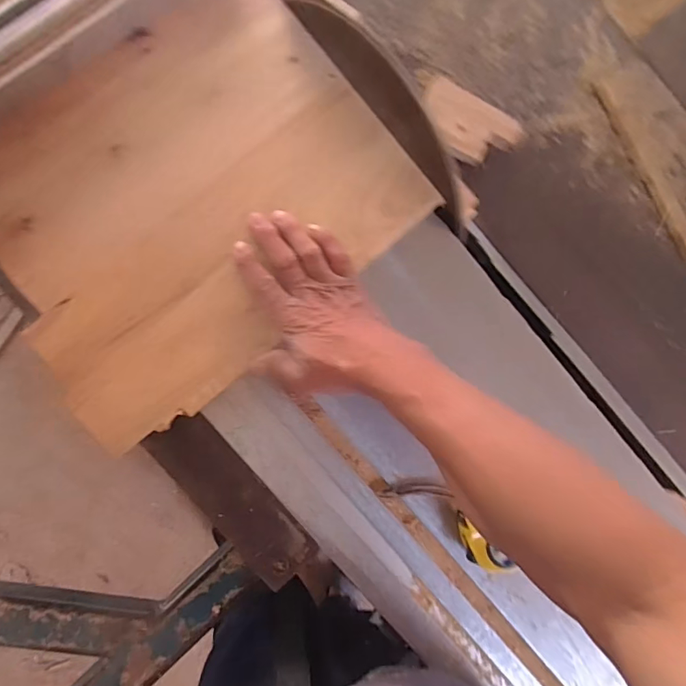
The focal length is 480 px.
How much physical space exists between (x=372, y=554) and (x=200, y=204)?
36.6 cm

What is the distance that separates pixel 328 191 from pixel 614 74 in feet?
1.15

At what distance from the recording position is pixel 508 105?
52.2 centimetres

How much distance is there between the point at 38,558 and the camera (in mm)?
1138

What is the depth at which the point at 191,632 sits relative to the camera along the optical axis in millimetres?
459

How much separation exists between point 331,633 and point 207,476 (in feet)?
0.84

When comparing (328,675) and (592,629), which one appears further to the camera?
(328,675)

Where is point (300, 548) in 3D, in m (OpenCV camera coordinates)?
(-0.042, 0.195, 0.442)

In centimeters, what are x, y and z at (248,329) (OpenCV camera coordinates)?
(-8.7, -1.2, 42.1)

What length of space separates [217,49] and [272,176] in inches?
4.94

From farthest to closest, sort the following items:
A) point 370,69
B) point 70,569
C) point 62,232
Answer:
point 70,569, point 370,69, point 62,232

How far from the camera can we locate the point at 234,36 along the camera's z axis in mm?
440

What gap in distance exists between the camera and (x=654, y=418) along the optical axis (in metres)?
0.54

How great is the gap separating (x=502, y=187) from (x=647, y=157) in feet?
0.55

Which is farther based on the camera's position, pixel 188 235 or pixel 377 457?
pixel 377 457

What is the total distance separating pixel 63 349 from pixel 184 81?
0.861ft

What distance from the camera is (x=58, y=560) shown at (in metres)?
1.16

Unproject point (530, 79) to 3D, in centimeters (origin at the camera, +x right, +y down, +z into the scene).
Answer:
(19.4, -27.6, 52.6)

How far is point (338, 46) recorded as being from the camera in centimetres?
45.3

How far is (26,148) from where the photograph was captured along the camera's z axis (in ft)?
1.30

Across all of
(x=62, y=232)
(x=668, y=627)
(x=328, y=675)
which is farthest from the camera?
(x=328, y=675)

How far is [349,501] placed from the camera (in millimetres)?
455

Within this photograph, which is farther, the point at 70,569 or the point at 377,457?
the point at 70,569
